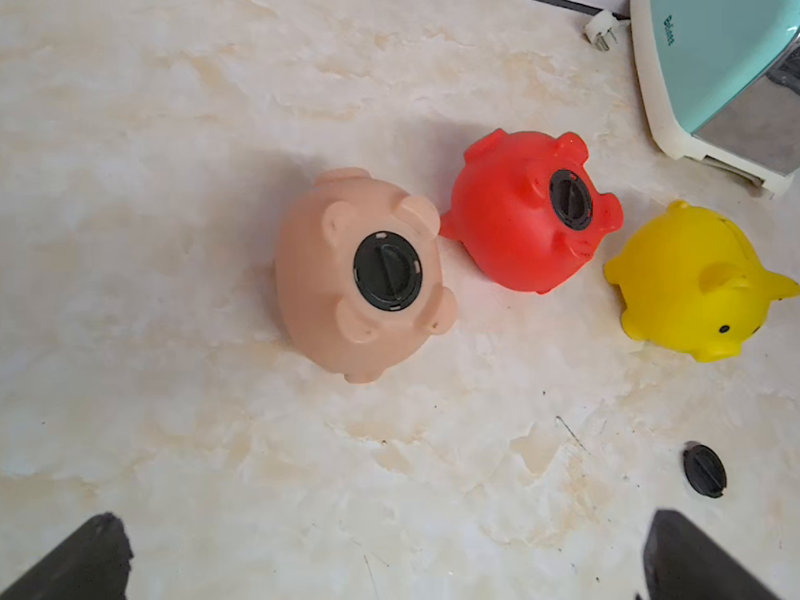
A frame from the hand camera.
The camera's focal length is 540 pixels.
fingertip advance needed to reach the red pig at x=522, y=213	28 centimeters
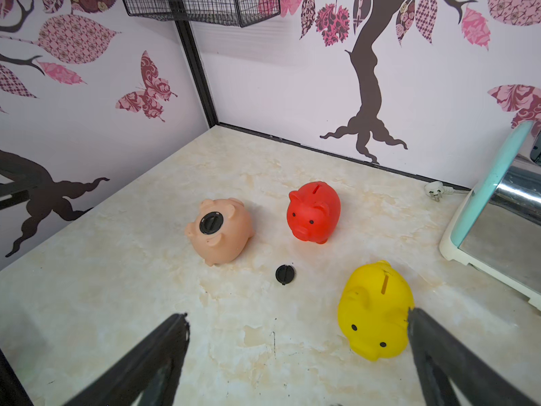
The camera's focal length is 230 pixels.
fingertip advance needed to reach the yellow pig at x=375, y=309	14 centimeters
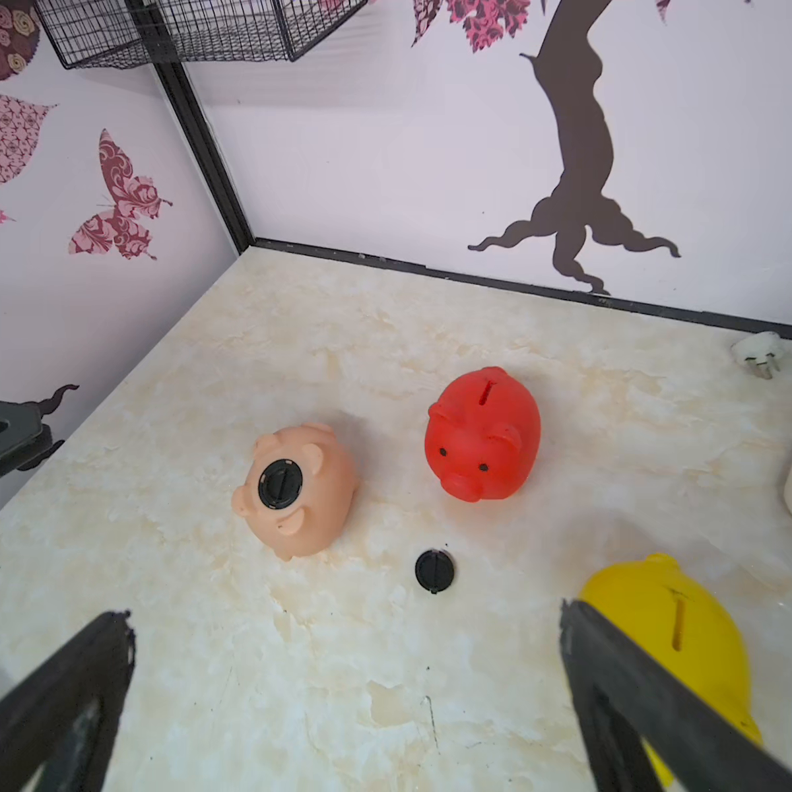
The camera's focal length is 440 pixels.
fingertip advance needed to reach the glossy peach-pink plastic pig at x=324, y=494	26 centimeters
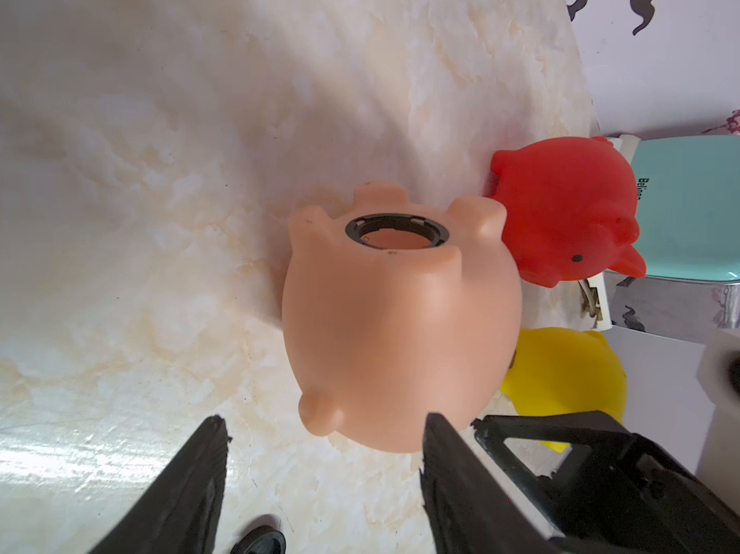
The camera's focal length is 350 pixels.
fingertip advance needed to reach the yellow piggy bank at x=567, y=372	19 centimeters
